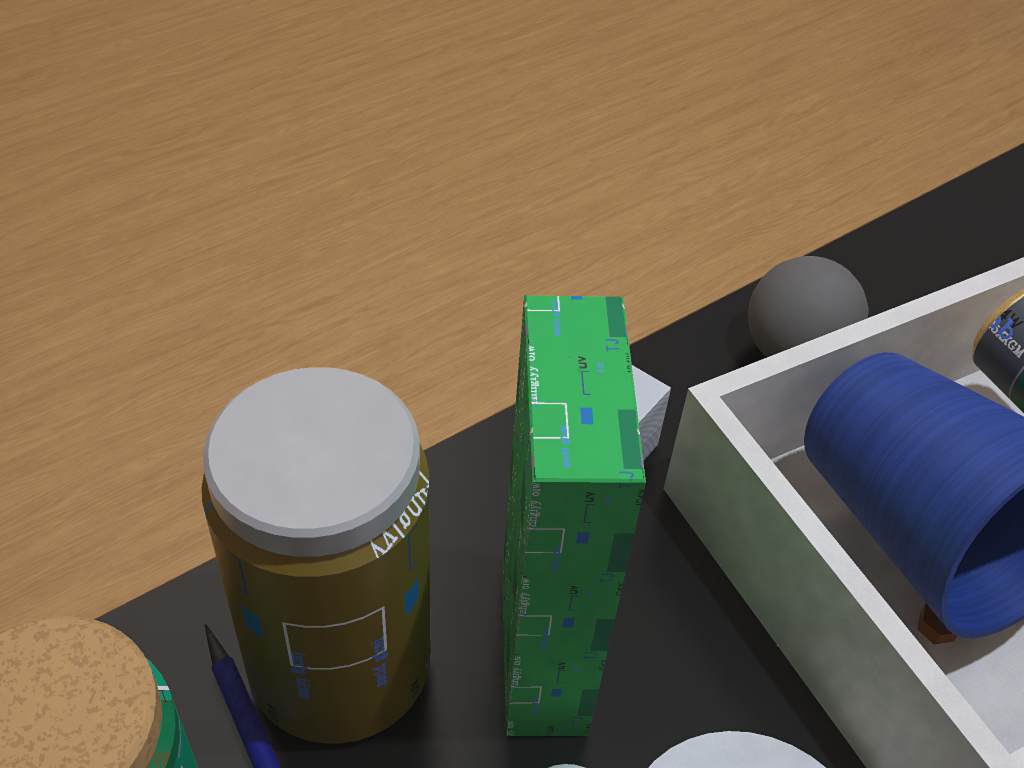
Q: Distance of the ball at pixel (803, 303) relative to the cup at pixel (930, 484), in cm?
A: approximately 14.9 cm
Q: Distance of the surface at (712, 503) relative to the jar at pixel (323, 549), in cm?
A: approximately 21.7 cm
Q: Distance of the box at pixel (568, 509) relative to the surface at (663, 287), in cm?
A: approximately 137.2 cm
